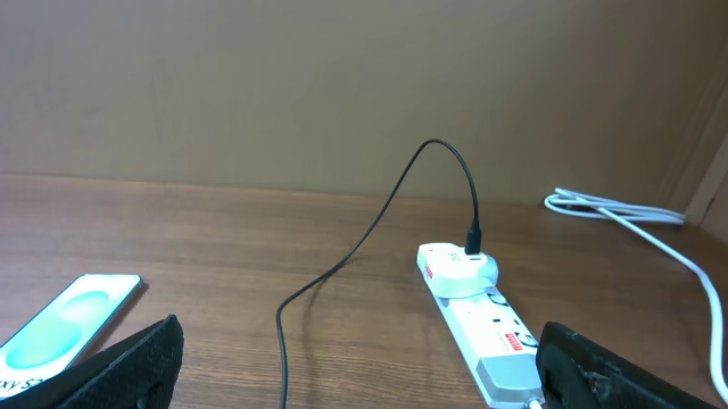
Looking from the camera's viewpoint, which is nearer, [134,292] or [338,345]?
[338,345]

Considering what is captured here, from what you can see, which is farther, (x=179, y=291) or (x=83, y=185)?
(x=83, y=185)

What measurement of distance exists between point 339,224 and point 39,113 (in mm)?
536

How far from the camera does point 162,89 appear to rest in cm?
58.3

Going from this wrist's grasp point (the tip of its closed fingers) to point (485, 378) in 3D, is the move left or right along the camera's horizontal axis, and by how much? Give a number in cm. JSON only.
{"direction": "right", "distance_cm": 9.9}

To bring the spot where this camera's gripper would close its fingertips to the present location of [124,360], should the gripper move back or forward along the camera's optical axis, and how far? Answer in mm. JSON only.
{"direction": "back", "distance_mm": 23}

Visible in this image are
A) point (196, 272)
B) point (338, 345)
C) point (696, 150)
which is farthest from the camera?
point (696, 150)

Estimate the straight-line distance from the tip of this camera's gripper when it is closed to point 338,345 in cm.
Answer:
25.8

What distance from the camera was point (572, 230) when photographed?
56.5 centimetres

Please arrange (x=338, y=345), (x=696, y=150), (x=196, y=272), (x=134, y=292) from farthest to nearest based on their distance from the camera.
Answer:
(x=696, y=150) > (x=196, y=272) > (x=134, y=292) > (x=338, y=345)

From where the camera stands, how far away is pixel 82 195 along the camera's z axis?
1.912 feet

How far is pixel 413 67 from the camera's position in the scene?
558 millimetres

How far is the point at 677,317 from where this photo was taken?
39.3 centimetres

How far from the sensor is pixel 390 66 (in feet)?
1.830

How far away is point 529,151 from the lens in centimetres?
61.0

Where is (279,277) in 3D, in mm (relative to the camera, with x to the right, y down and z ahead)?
(-92, 85, 421)

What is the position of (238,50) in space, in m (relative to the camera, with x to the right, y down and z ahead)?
(-0.184, -0.231, 0.554)

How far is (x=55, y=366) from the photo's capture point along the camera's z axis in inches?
11.38

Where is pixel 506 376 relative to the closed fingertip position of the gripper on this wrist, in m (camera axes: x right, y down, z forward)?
(0.113, 0.099, 0.189)

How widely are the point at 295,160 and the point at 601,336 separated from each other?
485mm

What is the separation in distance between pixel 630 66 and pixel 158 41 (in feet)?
2.327

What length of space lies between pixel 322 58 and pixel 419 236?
0.993ft

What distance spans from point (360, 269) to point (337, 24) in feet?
1.161

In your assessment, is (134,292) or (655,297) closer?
(134,292)

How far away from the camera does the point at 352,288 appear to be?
413 millimetres

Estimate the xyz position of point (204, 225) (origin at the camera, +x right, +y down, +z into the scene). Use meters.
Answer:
(-0.221, 0.031, 0.521)

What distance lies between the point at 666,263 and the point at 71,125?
93.0 centimetres
